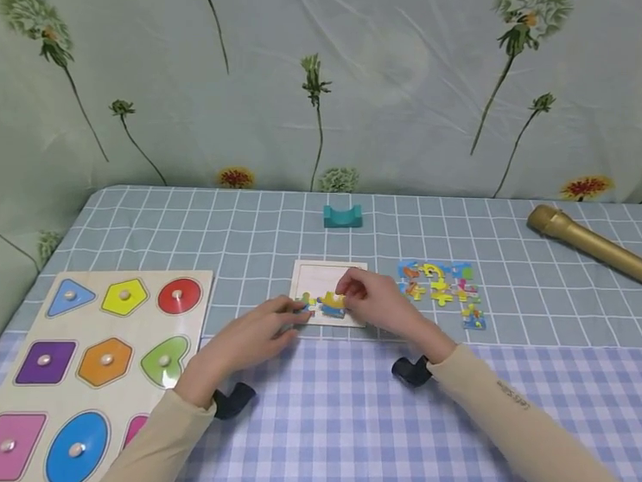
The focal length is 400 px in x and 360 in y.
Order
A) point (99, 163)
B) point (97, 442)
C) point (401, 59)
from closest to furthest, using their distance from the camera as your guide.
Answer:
point (97, 442) → point (401, 59) → point (99, 163)

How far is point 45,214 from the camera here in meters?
0.659

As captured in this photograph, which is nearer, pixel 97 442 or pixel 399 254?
pixel 97 442

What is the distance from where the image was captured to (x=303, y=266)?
0.619 m

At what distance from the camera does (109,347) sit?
0.539 meters

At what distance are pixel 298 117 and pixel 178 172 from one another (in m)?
0.279

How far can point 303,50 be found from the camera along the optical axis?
1.665 feet

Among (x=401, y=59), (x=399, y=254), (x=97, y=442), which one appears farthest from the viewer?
(x=399, y=254)

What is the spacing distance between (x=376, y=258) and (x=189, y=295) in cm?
27.8

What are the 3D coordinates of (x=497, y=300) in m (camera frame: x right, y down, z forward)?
(0.251, 0.093, 0.573)

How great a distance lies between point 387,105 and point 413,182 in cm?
17.6

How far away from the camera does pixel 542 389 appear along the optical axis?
50.0 centimetres

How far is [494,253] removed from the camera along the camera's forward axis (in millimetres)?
623

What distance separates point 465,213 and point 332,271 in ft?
0.853

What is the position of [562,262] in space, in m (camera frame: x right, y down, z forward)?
(0.371, 0.036, 0.609)

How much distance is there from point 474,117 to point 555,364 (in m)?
0.391

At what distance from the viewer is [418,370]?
0.473 meters

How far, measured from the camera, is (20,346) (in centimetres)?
54.9

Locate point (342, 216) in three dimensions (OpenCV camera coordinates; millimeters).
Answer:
(35, -44, 650)

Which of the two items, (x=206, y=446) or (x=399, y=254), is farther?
(x=399, y=254)

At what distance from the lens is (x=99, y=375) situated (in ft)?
1.709

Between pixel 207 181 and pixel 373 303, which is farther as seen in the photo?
pixel 207 181

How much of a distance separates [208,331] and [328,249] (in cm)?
21.5
